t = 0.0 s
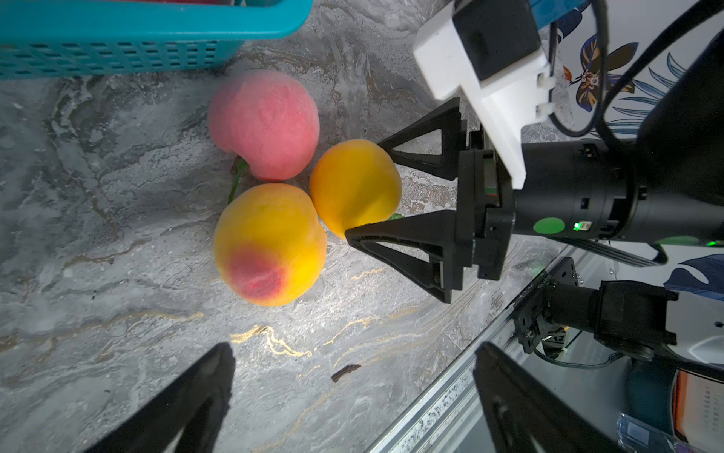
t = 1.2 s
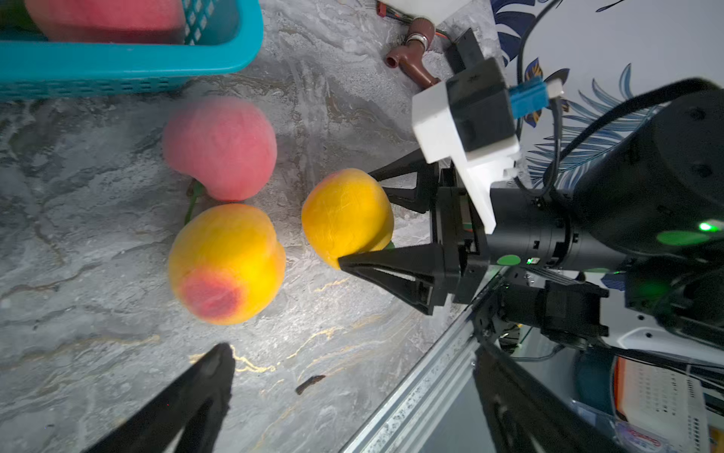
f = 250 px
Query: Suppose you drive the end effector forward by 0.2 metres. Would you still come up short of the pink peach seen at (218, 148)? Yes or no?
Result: No.
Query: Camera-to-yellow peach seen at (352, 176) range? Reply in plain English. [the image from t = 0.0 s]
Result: The z-distance from the camera to the yellow peach seen at (352, 176) is 0.188 metres.
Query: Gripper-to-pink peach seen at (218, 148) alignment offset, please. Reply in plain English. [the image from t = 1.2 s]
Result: The alignment correction needed for the pink peach seen at (218, 148) in the gripper's own frame is 0.090 metres to the left and 0.049 metres up.
